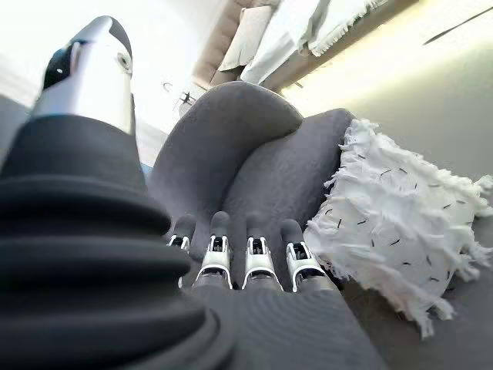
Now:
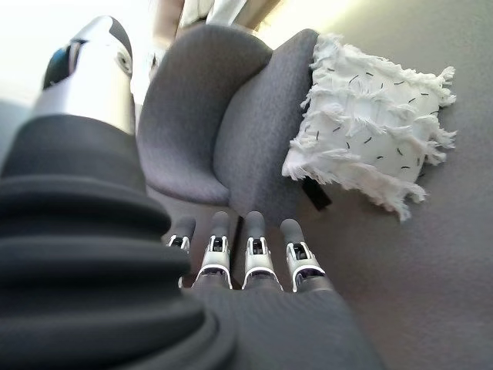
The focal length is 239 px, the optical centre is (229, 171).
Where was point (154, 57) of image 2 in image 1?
[187, 96]
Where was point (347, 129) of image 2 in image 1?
[374, 225]
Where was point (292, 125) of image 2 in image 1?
[312, 202]
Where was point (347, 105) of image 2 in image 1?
[376, 199]
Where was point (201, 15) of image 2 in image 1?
[240, 64]
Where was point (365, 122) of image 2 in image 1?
[394, 221]
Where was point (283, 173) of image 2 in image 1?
hidden
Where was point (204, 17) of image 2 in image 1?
[242, 66]
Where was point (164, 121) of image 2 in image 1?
[182, 161]
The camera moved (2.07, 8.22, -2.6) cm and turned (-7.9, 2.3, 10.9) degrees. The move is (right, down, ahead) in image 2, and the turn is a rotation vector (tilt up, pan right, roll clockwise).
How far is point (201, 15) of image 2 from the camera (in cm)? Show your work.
Match in image 1: (240, 64)
Lens distortion: small
Without the rotation = (240, 64) rotated by (7.9, -2.3, -10.9) degrees = (206, 22)
Shift in y = 22 - 15 = 7 px, too small to triangulate
Depth by eye ≈ 218.3 cm
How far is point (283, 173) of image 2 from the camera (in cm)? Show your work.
Match in image 1: hidden, so can't triangulate
Depth by eye ≈ 66.9 cm
